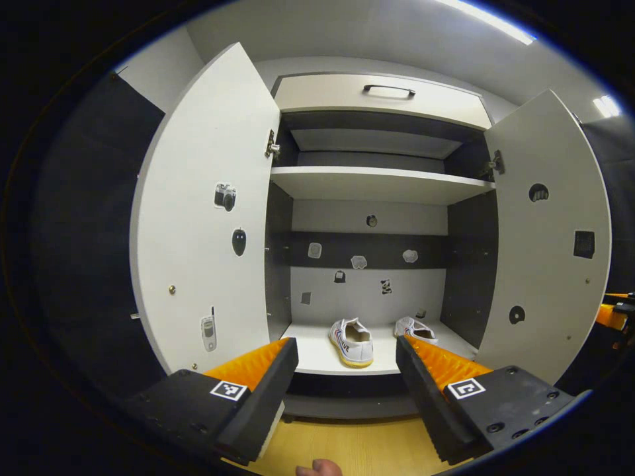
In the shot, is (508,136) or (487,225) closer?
(508,136)

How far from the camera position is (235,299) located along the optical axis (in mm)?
265

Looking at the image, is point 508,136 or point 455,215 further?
point 455,215

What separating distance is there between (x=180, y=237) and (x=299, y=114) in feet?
1.295

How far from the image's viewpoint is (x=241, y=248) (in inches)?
11.40

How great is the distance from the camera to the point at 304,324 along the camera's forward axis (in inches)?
23.77

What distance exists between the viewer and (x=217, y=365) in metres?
0.191

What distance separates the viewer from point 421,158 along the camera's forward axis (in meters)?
0.593

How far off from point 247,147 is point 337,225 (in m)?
0.407

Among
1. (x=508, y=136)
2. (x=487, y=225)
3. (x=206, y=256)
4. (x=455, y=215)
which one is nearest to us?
(x=206, y=256)

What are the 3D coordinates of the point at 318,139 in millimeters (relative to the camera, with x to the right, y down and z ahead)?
(-5, -320, 549)

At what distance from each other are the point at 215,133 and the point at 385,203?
536 mm

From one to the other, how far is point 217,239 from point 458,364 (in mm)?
257

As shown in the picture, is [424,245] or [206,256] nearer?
[206,256]

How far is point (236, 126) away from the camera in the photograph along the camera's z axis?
230mm

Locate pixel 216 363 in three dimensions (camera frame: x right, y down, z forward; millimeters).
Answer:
(-128, 167, 190)

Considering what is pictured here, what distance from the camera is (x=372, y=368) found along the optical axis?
344mm

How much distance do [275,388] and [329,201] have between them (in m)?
0.593

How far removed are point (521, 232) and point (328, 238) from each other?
1.660ft

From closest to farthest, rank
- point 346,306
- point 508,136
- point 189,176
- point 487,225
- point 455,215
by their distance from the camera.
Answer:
1. point 189,176
2. point 508,136
3. point 487,225
4. point 455,215
5. point 346,306

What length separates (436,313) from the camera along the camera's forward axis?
1.909 feet

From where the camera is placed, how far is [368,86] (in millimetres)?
345

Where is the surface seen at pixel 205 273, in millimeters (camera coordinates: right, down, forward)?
(-122, 42, 203)
